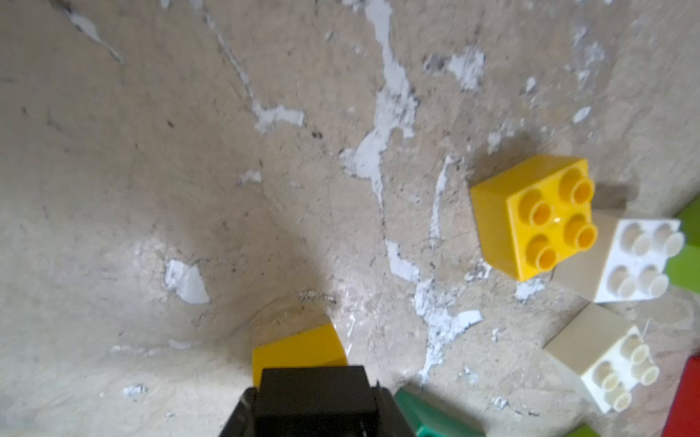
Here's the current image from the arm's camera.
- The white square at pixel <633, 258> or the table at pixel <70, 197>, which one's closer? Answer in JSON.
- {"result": "table"}
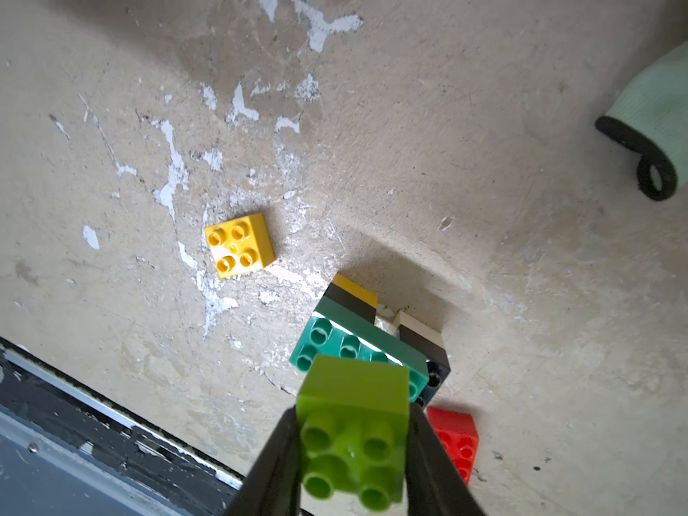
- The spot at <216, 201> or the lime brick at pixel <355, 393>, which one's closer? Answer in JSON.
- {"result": "lime brick at pixel <355, 393>"}
